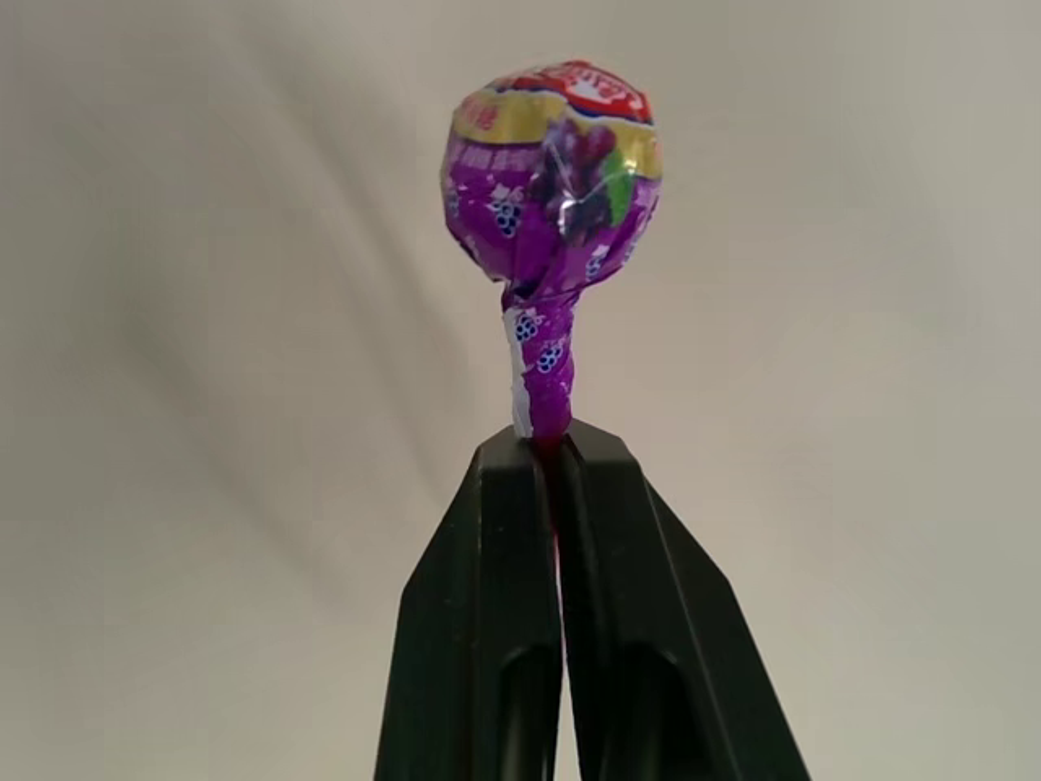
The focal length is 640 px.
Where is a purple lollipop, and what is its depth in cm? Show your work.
Location: (553, 163)
Edge pixels: (444, 205), (613, 273)
Apparent size = sqrt((613 - 444)^2 + (273 - 205)^2) = 182 px
Actual size: about 2.2 cm
Distance = focal length * actual size / apparent size = 640 * 2.2 / 182 = 7.7 cm
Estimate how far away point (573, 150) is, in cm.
7.0
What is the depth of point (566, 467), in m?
0.080
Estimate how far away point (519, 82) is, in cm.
7.2
